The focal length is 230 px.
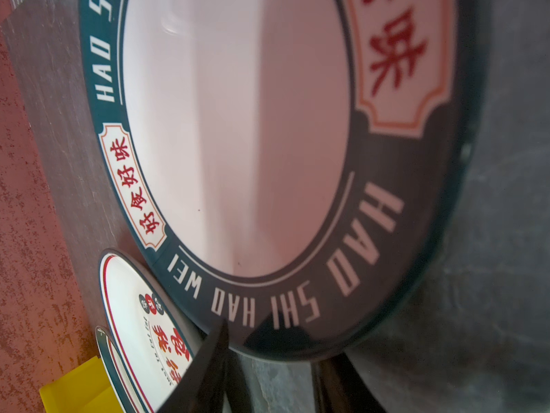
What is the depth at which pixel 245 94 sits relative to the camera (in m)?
0.085

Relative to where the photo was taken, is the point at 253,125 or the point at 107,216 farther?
the point at 107,216

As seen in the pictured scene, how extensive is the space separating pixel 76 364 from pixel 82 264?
34.2 cm

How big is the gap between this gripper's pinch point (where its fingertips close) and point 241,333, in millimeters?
9

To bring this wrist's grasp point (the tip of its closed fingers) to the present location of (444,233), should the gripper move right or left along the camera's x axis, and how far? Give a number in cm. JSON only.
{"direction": "right", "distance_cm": 4.8}

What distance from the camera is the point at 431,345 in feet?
0.239

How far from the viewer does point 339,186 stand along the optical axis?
6.9 centimetres

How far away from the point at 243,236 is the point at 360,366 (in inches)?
2.58

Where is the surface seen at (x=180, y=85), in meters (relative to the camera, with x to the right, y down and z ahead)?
(-0.045, -0.054, 0.108)

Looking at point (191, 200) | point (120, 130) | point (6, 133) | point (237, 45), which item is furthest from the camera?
point (6, 133)

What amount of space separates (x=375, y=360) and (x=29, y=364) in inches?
28.15

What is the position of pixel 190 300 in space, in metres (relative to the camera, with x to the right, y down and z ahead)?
(-0.046, 0.047, 0.125)

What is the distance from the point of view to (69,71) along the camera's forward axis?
0.197 meters

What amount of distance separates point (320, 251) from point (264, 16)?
0.241 feet

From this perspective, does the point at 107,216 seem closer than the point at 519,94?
No

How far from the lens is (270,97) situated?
7.9 cm

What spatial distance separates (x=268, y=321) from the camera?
0.089m

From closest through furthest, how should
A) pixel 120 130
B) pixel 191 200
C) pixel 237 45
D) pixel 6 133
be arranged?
pixel 237 45 → pixel 191 200 → pixel 120 130 → pixel 6 133

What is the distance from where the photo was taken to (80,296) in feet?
1.702

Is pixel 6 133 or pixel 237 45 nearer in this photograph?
pixel 237 45

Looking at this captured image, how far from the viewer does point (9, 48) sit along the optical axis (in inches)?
12.29

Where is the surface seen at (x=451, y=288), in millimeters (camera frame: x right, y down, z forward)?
(48, 21, 65)

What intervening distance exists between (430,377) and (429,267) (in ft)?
0.116

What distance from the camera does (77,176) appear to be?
0.875 ft

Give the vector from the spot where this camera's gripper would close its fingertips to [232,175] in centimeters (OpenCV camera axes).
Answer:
(-1.4, -6.1, 0.4)

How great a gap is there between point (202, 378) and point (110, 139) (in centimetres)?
15.2

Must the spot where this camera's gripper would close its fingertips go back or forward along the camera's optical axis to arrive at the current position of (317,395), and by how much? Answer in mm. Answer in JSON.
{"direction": "back", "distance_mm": 31}
